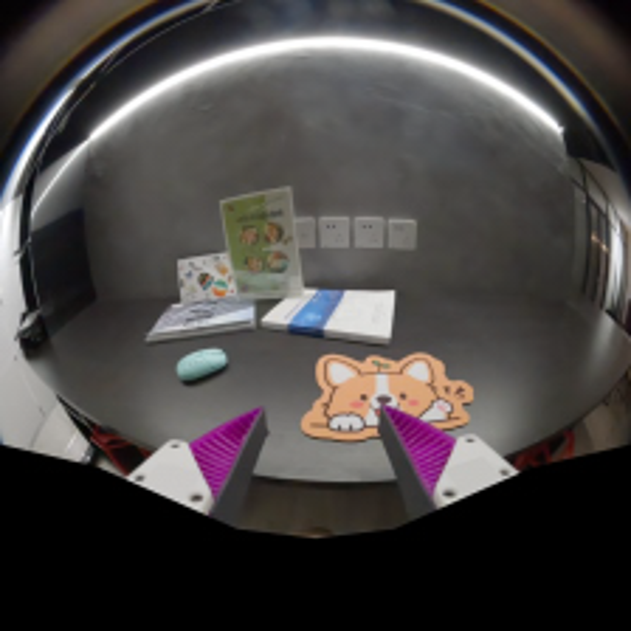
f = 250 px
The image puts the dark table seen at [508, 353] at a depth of 0.421 m.
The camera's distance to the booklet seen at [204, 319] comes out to 0.608 m.
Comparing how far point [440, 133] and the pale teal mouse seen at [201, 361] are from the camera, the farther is point [440, 133].
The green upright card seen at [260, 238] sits 0.651 m from the camera.
